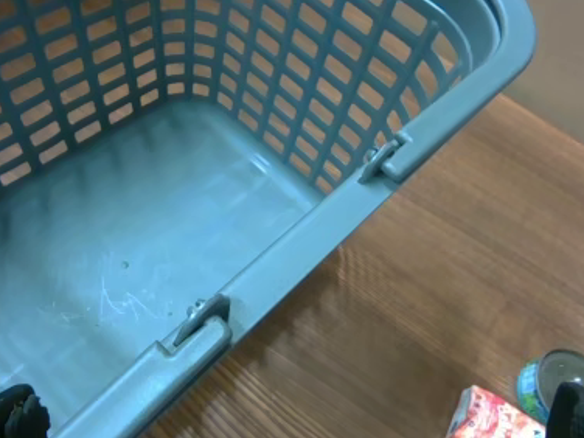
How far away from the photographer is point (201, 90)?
508 millimetres

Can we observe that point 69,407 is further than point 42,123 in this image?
No

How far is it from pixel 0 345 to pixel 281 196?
26.5 cm

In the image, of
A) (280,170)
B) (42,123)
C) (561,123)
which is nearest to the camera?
(42,123)

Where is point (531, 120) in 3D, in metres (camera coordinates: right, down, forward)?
(0.315, -0.129, 0.659)

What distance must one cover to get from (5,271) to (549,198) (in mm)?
572

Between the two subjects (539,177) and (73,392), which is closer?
(73,392)

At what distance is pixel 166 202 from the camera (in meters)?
0.462

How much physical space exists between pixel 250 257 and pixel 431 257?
19.3cm

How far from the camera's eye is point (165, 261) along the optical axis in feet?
1.424

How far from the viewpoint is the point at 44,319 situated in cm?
39.2

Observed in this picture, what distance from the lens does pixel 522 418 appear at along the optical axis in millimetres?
410

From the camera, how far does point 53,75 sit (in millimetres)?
396

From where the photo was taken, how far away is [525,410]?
0.451m

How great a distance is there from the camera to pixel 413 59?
13.25 inches

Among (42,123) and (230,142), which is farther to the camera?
(230,142)

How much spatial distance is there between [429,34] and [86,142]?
312 millimetres

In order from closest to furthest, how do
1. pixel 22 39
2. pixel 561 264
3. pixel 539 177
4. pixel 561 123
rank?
pixel 22 39, pixel 561 264, pixel 539 177, pixel 561 123

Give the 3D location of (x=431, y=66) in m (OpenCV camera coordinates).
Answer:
(0.090, -0.099, 0.328)

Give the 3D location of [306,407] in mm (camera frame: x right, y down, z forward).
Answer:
(12, 159, 419)

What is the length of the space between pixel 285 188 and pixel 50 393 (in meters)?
0.265

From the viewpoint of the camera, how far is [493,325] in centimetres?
49.1

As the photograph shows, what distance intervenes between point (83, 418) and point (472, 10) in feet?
0.927
